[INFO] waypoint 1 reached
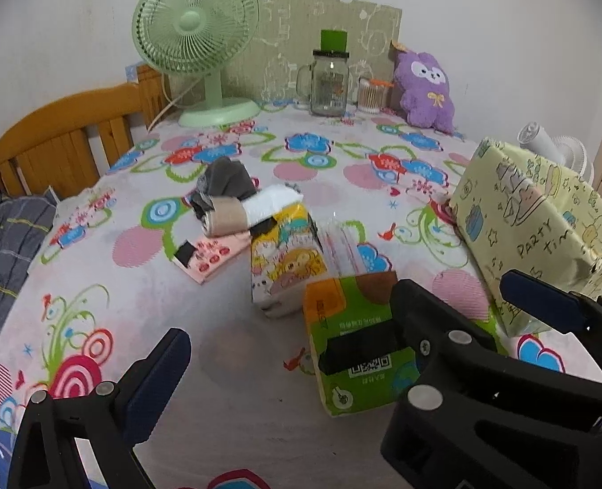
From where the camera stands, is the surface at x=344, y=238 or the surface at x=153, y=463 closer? That would be the surface at x=153, y=463.
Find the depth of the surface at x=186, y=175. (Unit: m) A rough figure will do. That's 0.32 metres.
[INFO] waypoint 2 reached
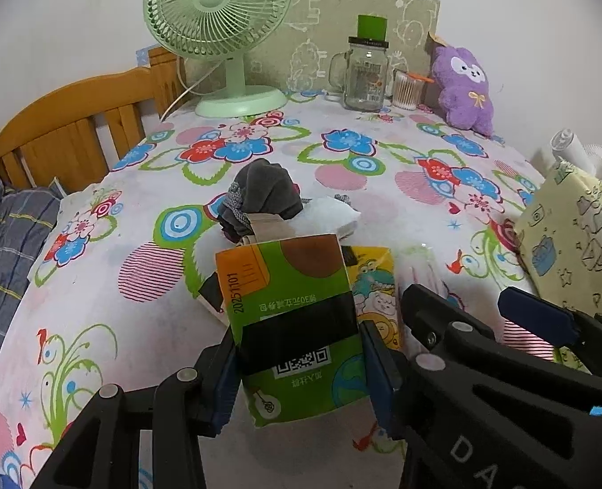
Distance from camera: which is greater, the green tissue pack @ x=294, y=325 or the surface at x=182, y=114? I'd go with the surface at x=182, y=114.
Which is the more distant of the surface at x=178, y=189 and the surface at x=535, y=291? That's the surface at x=178, y=189.
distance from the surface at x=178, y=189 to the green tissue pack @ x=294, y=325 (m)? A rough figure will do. Around 0.22 metres, point to point.
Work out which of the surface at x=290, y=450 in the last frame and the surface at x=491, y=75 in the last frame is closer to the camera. Should be the surface at x=290, y=450 in the last frame.
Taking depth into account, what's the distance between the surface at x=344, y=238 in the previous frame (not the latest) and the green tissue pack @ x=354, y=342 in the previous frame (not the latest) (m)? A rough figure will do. Roughly 0.10 metres.
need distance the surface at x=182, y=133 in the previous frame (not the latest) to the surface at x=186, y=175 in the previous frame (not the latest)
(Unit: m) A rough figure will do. Just about 0.18 metres.
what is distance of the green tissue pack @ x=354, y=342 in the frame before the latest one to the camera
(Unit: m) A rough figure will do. Approximately 0.13 metres.
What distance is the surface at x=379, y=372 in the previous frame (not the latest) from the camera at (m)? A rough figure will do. 0.12 metres, roughly.
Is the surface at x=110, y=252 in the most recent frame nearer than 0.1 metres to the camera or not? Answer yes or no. no
